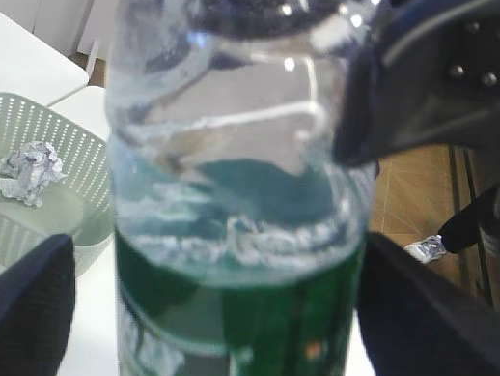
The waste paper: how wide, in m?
0.075 m
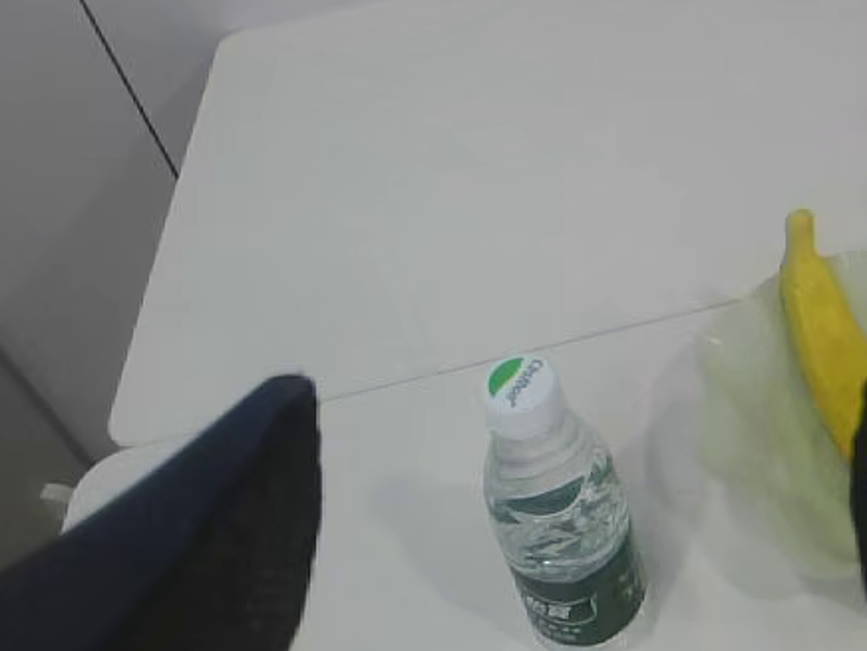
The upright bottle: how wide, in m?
0.059 m
